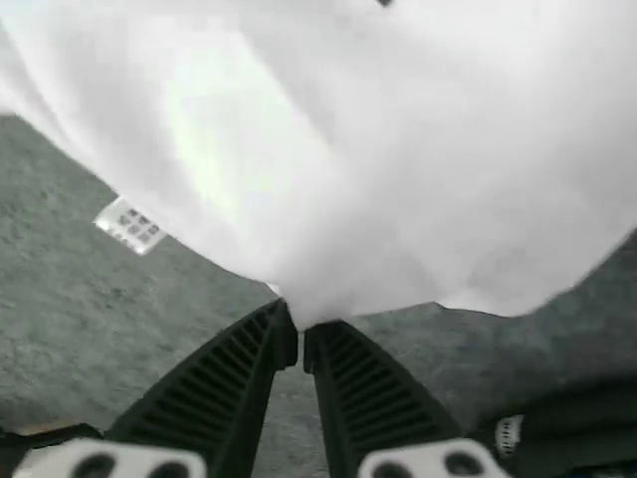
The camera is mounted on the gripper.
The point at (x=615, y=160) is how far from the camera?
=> approx. 13.1 centimeters
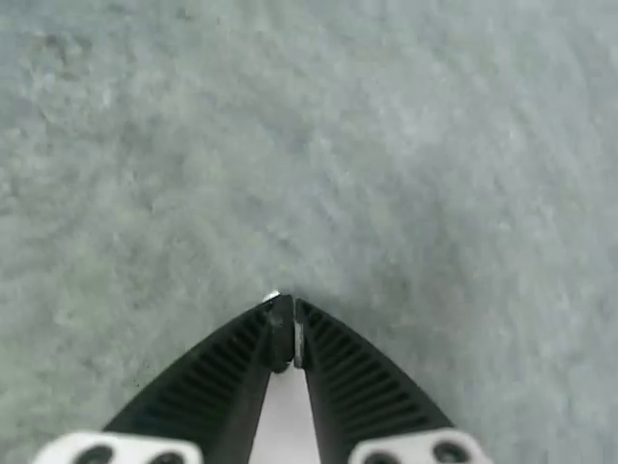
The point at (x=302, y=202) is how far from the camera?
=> approx. 13.6 centimeters
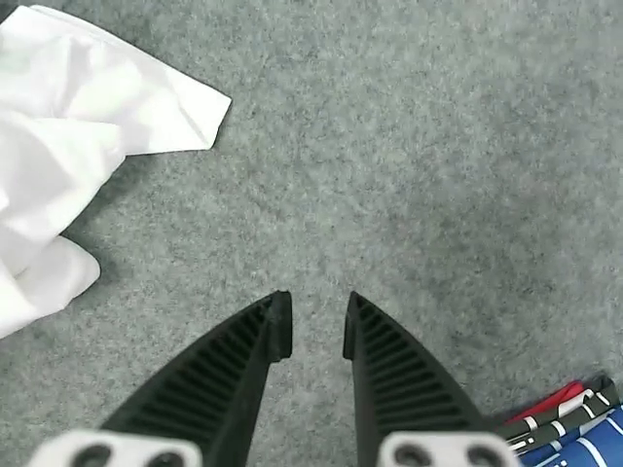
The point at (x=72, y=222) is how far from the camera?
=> approx. 23.7 centimeters
